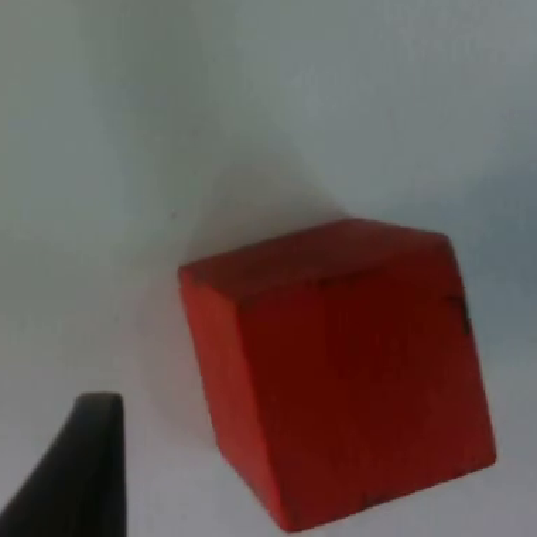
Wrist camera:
> What's the minimum gripper opening that fits around the red cube @ 337,366?
65 millimetres
> The red cube @ 337,366 — depth?
173 millimetres
